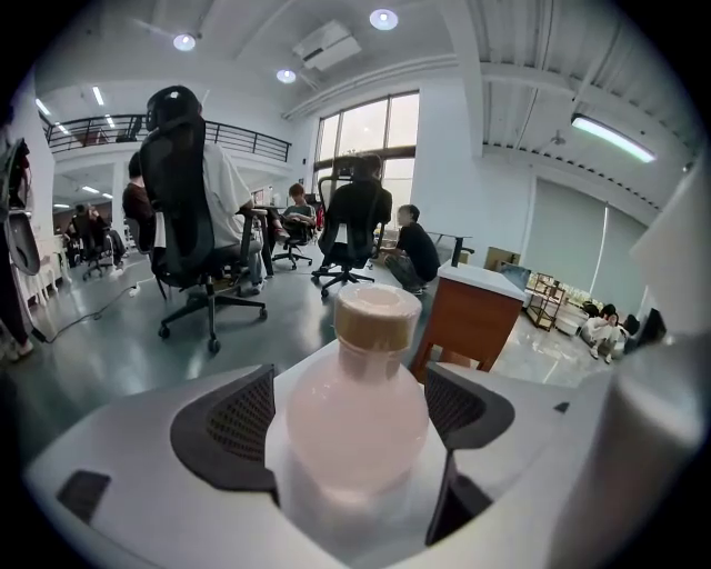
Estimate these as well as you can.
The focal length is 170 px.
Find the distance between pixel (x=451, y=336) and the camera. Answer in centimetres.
Depth: 75.0 centimetres.
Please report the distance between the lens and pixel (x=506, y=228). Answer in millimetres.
Approximately 2357 millimetres.
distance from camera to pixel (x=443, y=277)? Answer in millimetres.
Pixel (x=443, y=277) sits about 717 millimetres away.
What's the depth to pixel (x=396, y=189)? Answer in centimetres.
Approximately 376.3 centimetres.
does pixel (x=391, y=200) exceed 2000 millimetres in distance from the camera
No.
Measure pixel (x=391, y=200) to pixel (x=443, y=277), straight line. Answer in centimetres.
That's roughly 89.1 centimetres.
